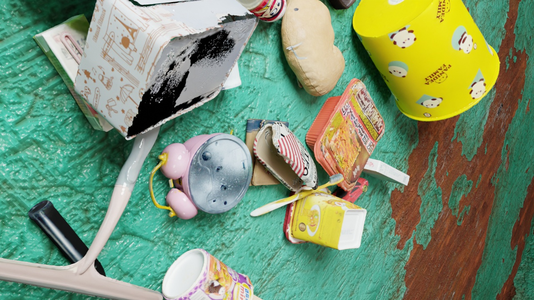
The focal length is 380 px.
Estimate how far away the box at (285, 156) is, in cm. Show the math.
Opposite edges: (258, 130), (316, 188)
Actual size parallel to the image plane ≈ 13.7 cm
Size in the image = √((316 - 258)² + (188 - 130)²) = 82 px
Depth = focal length × actual size / size in the image = 380 × 13.7 / 82 = 63.5 cm
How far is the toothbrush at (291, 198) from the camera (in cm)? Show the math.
Opposite edges: (250, 214), (343, 176)
Actual size parallel to the image plane ≈ 18.2 cm
Size in the image = √((343 - 250)² + (214 - 176)²) = 100 px
Depth = focal length × actual size / size in the image = 380 × 18.2 / 100 = 69.2 cm
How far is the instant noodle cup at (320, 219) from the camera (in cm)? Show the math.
Opposite edges: (284, 220), (365, 219)
Actual size parallel to the image plane ≈ 15.4 cm
Size in the image = √((365 - 284)² + (220 - 219)²) = 81 px
Depth = focal length × actual size / size in the image = 380 × 15.4 / 81 = 72.2 cm
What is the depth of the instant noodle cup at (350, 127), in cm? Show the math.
Opposite edges: (368, 92), (324, 169)
Actual size parallel to the image plane ≈ 17.8 cm
Size in the image = √((368 - 324)² + (169 - 92)²) = 89 px
Depth = focal length × actual size / size in the image = 380 × 17.8 / 89 = 76.0 cm
